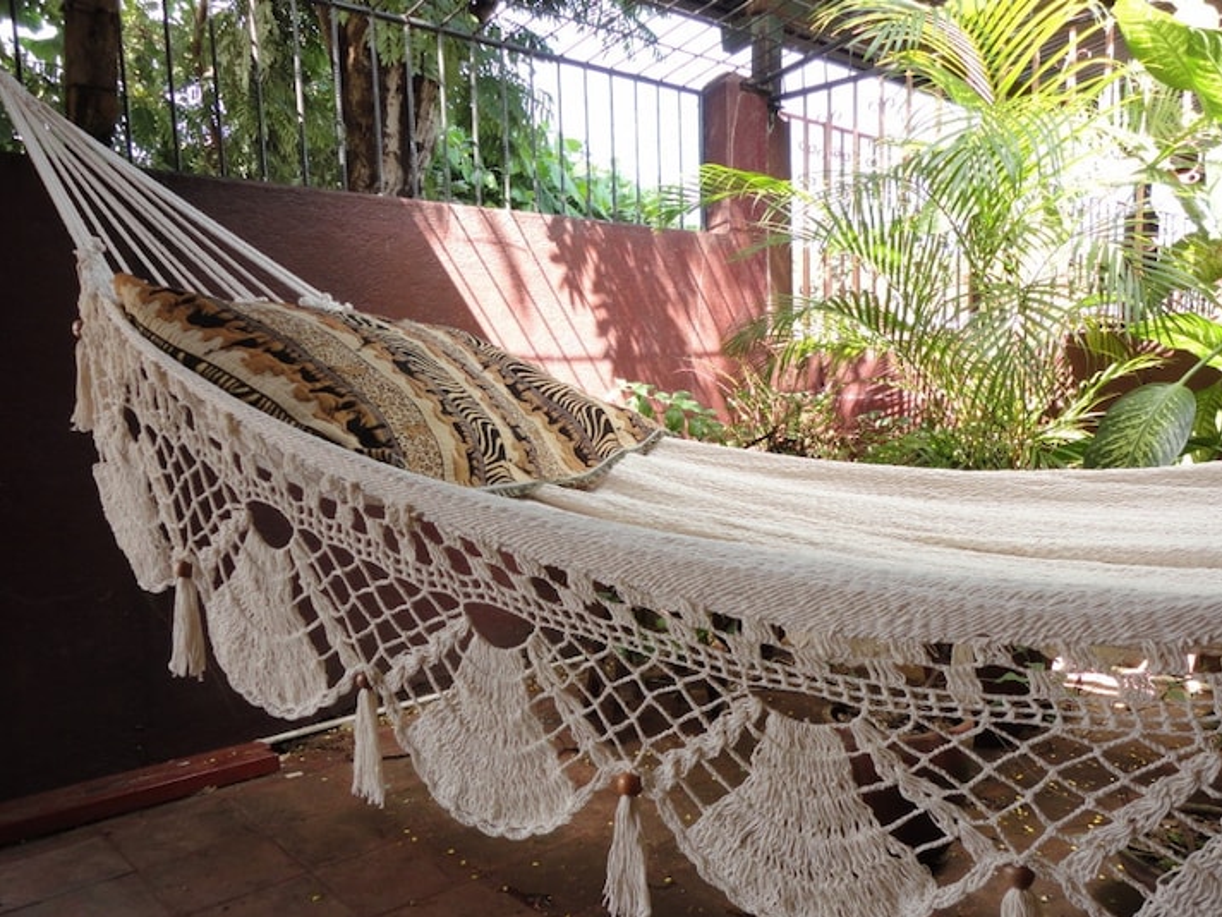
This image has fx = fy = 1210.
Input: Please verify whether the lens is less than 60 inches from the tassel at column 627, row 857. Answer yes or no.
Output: yes
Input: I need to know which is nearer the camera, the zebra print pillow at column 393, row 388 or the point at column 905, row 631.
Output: the point at column 905, row 631
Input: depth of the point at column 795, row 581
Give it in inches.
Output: 41.9 inches
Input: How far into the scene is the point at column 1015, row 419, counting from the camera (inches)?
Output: 84.6 inches
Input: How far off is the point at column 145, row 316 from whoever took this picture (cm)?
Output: 150.4 centimeters
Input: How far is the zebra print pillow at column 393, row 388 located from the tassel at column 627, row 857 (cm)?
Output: 72.3 centimeters
